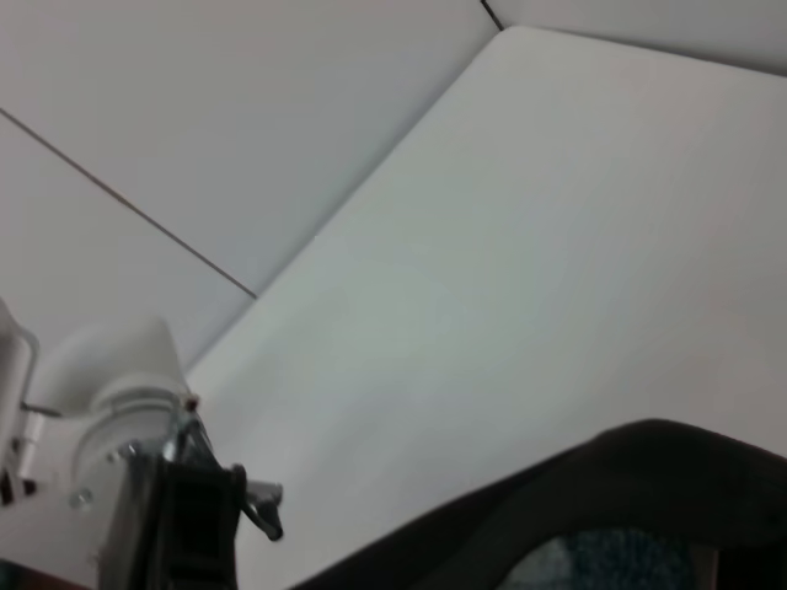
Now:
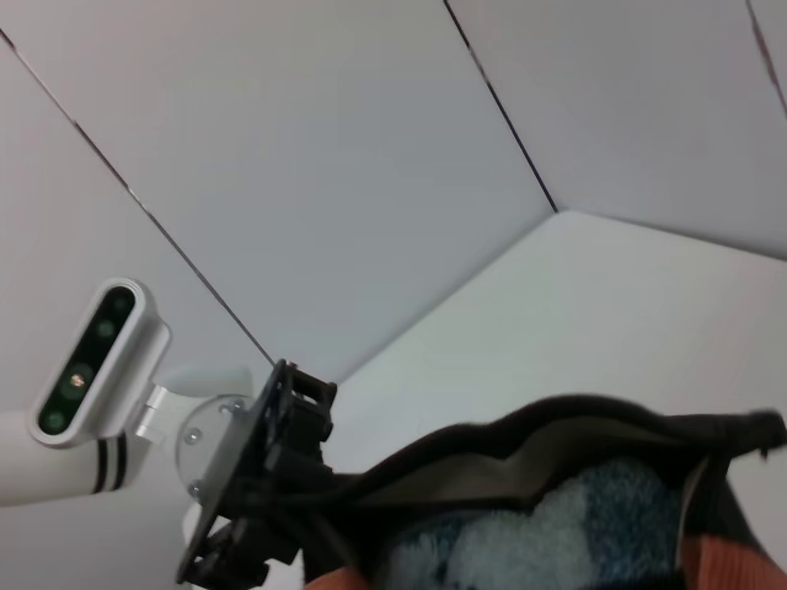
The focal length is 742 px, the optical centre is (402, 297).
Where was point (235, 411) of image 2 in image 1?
[130, 459]
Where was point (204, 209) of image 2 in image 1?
[78, 92]
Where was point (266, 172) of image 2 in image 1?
[143, 32]
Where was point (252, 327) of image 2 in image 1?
[172, 220]
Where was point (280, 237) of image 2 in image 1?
[180, 110]
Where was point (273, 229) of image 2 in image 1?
[169, 102]
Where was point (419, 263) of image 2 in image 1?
[351, 112]
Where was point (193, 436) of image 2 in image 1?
[82, 498]
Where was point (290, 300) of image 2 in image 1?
[209, 182]
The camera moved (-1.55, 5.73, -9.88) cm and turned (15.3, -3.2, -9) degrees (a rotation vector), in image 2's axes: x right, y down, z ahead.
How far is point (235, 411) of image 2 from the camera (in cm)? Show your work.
In image 1: (130, 459)
Lens distortion: small
Corrected for the turn = (130, 459) rotated by (-15.3, 3.2, 9) degrees = (114, 631)
Disparity in y = 631 - 411 = 220 px
Pixels from centre = 631 - 297 = 334 px
Depth = (focal length * move down - pixels from centre * move ahead) / disparity = (742 * 5.73 - 334 * (-9.88)) / 220 = (4251.66 - (-3299.92)) / 220 = 7551.58 / 220 = 34.3 cm
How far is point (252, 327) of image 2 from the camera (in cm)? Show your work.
In image 1: (172, 220)
Lens distortion: small
Corrected for the turn = (172, 220) rotated by (-15.3, 3.2, 9) degrees = (215, 387)
Disparity in y = 387 - 327 = 60 px
Pixels from centre = 387 - 297 = 90 px
Depth = (focal length * move down - pixels from centre * move ahead) / disparity = (742 * 5.73 - 90 * (-9.88)) / 60 = (4251.66 - (-889.2)) / 60 = 5140.86 / 60 = 85.7 cm
